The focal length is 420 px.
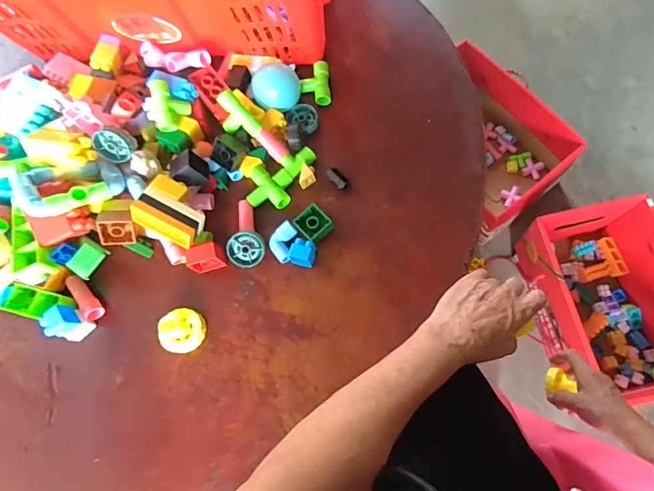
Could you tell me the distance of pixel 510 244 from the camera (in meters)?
1.003

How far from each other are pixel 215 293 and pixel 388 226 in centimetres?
20.5

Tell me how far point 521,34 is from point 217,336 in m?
1.315

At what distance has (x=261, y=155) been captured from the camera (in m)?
0.519

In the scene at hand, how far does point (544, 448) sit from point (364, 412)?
31.2 cm

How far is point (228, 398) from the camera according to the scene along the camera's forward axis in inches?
17.66

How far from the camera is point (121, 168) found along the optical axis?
1.670 feet

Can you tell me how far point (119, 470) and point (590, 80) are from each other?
1.426 meters

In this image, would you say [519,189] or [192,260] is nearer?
[192,260]

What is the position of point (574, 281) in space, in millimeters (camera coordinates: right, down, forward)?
(571, 83, 920)

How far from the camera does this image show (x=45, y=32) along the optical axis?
580mm

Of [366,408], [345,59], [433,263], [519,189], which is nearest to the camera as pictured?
[366,408]

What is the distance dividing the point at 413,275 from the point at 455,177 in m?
0.130

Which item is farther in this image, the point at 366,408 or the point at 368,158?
the point at 368,158

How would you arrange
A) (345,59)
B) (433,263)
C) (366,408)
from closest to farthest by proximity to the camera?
(366,408)
(433,263)
(345,59)

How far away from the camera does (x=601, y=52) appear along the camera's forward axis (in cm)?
119.9

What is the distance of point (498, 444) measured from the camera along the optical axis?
46.0 centimetres

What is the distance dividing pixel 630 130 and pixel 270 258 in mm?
1145

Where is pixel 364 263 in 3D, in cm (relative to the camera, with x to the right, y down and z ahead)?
(4.3, 1.9, 46.5)

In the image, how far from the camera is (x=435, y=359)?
37.6 centimetres

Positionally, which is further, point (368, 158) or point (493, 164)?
point (493, 164)

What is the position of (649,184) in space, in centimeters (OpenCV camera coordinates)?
(84.3, -15.9, 100.9)

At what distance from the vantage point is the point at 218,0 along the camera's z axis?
0.469m
